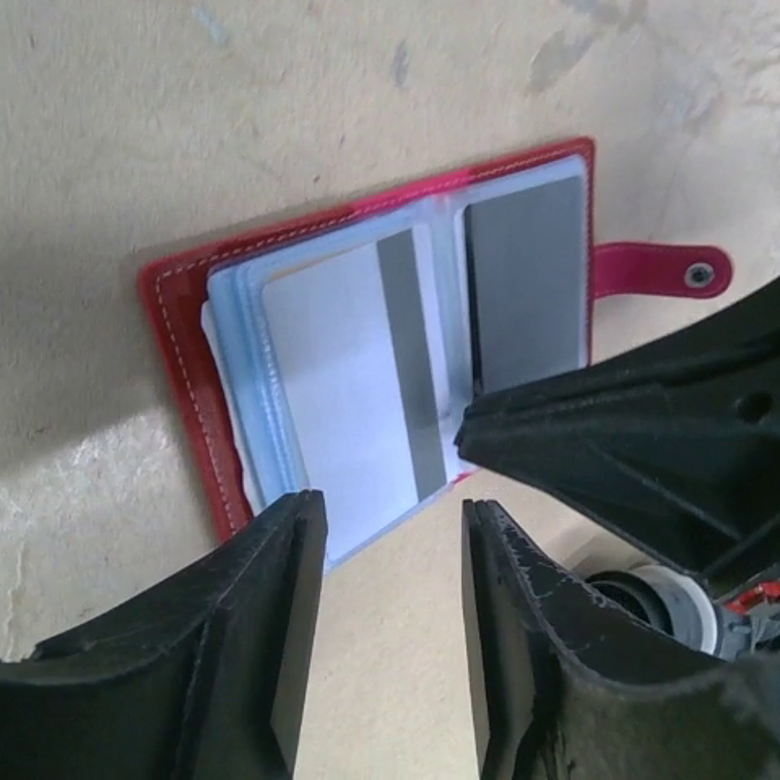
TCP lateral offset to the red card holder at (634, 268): 8.7 cm to the right
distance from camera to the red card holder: 26.5 cm
